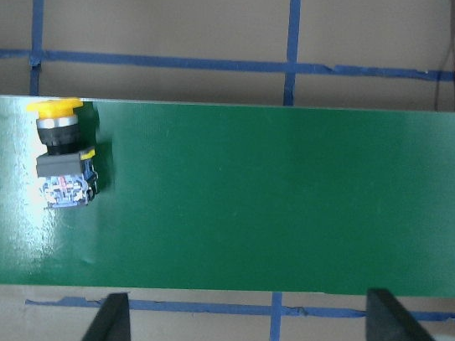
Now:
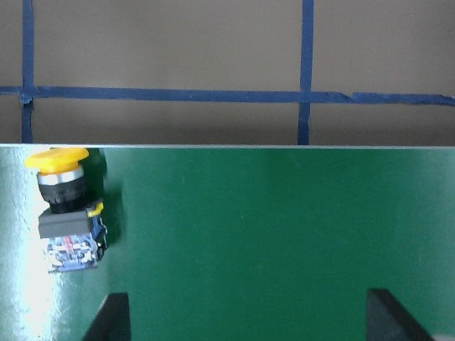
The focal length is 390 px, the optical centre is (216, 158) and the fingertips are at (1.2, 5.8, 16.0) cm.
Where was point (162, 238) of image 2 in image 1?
[147, 185]
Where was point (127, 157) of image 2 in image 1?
[117, 110]
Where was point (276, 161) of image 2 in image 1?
[252, 118]
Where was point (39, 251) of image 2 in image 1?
[36, 189]
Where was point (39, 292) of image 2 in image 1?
[35, 230]
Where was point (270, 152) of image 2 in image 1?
[246, 110]
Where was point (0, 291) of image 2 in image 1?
out of view
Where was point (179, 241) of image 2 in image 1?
[163, 189]
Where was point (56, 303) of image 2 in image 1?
[50, 241]
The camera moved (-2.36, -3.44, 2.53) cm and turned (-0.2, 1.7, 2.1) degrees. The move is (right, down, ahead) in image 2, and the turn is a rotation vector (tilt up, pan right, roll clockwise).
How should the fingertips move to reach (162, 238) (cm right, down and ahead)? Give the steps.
Match in image 1: (147, 185)
Lens distortion: small
Without the rotation = (147, 185) rotated by (0.2, -1.7, -2.1) degrees = (136, 187)
Parallax in y = 187 − 238 = -51 px
Pixels from centre = 187 − 158 = 29 px
Depth = (focal length × move down − pixels from centre × move ahead) ÷ parallax = (390 × (-3.44) − 29 × 2.53) ÷ (-51) = (-1341.6 − 73.37) ÷ (-51) = -1414.97 ÷ (-51) = 27.7 cm
Right of the camera = (x − centre x) × depth ÷ focal length = (162 − 216) × 27.7 ÷ 390 = -3.8 cm
Down from the camera = (y − centre y) × depth ÷ focal length = (238 − 158) × 27.7 ÷ 390 = 5.7 cm
From the fingertips = (right, down, depth) − fingertips = (-3.8, 5.7, 27.7) − (1.2, 5.8, 16.0) = (-5.0, -0.1, 11.7) cm
If I closed now, would that point be between the fingertips? no
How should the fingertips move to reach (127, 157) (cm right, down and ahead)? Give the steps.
Match in image 1: (117, 110)
Lens distortion: small
Without the rotation = (117, 110) rotated by (0.2, -1.7, -2.1) degrees = (103, 112)
Parallax in y = 112 − 157 = -45 px
Pixels from centre = 112 − 158 = -46 px
Depth = (focal length × move down − pixels from centre × move ahead) ÷ parallax = (390 × (-3.44) − (-46) × 2.53) ÷ (-45) = (-1341.6 − (-116.38)) ÷ (-45) = -1225.22 ÷ (-45) = 27.2 cm
Right of the camera = (x − centre x) × depth ÷ focal length = (127 − 216) × 27.2 ÷ 390 = -6.2 cm
Down from the camera = (y − centre y) × depth ÷ focal length = (157 − 158) × 27.2 ÷ 390 = -0.1 cm
From the fingertips = (right, down, depth) − fingertips = (-6.2, -0.1, 27.2) − (1.2, 5.8, 16.0) = (-7.4, -5.9, 11.2) cm
If I closed now, would that point be between the fingertips? no
